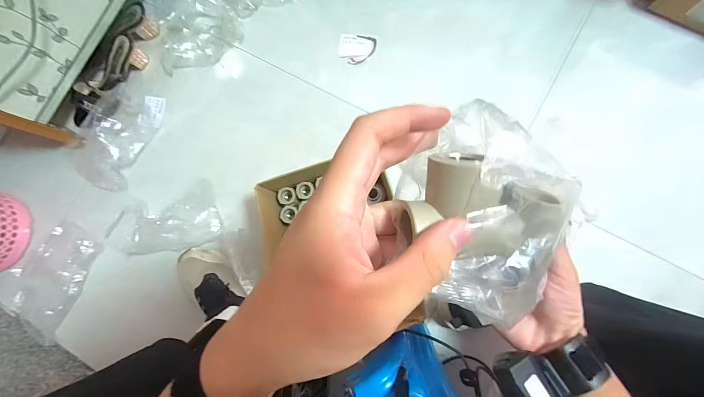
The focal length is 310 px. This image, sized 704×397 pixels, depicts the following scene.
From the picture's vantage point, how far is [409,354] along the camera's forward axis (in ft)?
1.585

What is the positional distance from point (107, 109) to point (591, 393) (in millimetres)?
905

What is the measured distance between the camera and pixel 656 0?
2.084ft

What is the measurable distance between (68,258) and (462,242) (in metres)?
0.877

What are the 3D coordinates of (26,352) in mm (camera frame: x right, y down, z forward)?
(-634, 300, 610)

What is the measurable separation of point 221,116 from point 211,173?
13.0cm

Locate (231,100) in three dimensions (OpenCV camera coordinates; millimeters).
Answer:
(-268, -218, 696)

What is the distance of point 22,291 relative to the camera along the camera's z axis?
677 millimetres

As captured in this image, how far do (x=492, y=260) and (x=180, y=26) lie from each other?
0.829 metres

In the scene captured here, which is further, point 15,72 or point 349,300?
point 15,72

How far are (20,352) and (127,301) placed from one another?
0.590 ft

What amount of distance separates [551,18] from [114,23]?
3.021 ft

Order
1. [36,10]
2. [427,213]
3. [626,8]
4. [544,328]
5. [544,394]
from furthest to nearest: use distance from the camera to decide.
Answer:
[626,8], [36,10], [544,328], [544,394], [427,213]

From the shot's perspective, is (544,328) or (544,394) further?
(544,328)

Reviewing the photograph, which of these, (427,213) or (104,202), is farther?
(104,202)

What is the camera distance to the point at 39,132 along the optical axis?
24.87 inches

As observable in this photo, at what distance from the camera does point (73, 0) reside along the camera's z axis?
0.576 meters

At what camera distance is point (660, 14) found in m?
0.655

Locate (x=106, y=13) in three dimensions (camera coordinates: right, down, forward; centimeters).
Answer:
(-49.6, -37.5, 63.4)

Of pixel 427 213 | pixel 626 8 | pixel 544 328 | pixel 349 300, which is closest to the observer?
pixel 349 300

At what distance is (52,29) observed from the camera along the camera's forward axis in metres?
0.562

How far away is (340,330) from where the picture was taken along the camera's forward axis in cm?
12.8

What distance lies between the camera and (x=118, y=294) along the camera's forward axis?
0.694 m
